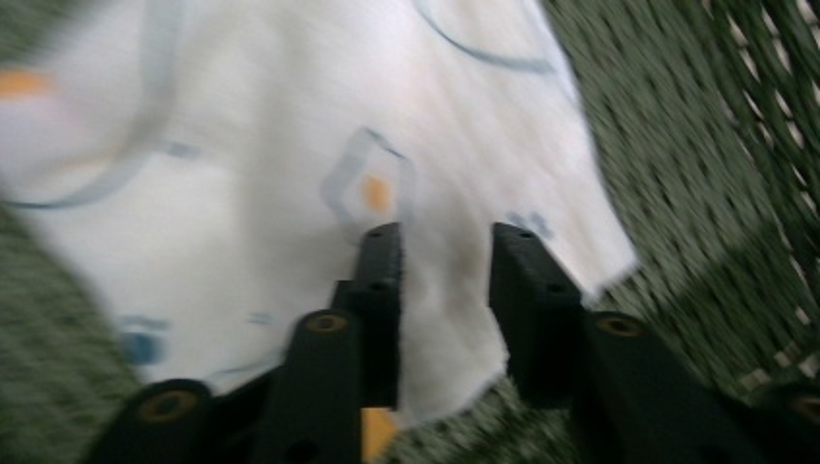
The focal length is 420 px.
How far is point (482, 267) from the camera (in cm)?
13.3
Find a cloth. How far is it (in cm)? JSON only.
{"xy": [242, 128], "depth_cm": 11.3}
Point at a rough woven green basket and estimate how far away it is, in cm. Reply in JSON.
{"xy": [695, 70], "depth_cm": 14.4}
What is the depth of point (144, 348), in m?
0.121
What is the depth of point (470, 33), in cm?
12.4
